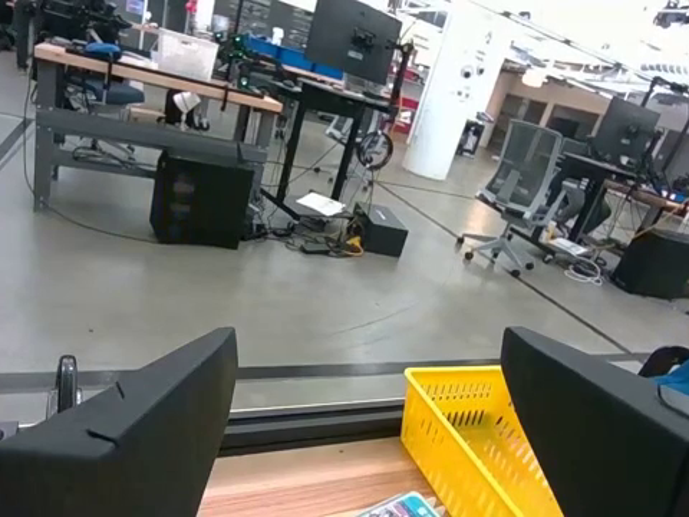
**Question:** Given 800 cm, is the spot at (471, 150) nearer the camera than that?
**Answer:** yes

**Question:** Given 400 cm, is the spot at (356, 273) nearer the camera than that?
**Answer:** yes

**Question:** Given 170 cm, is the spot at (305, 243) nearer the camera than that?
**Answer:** no

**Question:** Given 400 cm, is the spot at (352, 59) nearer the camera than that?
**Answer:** yes

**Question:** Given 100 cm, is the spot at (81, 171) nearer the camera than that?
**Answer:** no

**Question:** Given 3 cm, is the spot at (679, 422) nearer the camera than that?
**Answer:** no

